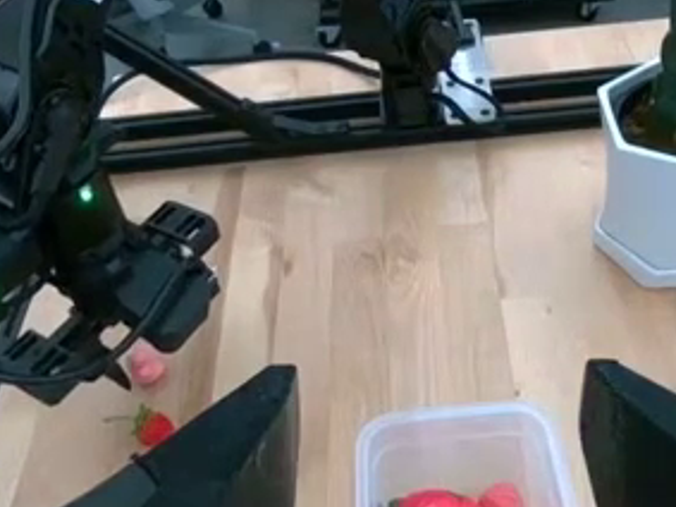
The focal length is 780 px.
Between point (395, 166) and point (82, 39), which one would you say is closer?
point (82, 39)

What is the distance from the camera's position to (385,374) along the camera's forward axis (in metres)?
0.601

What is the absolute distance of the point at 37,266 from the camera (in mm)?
468

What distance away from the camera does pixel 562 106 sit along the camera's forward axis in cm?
77.3

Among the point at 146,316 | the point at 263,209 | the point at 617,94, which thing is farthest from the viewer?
the point at 263,209

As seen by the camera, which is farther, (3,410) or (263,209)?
(263,209)

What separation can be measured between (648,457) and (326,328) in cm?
56.0

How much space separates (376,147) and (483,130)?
10.9cm

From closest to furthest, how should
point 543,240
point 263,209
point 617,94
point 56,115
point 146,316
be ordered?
1. point 56,115
2. point 146,316
3. point 617,94
4. point 543,240
5. point 263,209

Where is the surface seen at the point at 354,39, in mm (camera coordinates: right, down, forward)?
(16, -190, 694)

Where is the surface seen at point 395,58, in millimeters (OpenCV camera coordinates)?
(53, -176, 703)

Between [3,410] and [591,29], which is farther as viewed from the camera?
[591,29]

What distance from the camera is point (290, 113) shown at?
823 millimetres

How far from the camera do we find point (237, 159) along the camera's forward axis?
81.0 cm

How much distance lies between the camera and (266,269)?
698 millimetres

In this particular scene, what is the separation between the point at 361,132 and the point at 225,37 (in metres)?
1.832

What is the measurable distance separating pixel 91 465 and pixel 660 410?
559mm

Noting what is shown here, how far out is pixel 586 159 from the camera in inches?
28.97

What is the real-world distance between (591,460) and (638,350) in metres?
0.521

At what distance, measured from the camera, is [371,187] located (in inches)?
29.64

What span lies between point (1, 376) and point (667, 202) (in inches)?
18.42

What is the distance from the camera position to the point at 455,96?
0.776m

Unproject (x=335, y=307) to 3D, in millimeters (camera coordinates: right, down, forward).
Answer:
(-1, 45, 655)
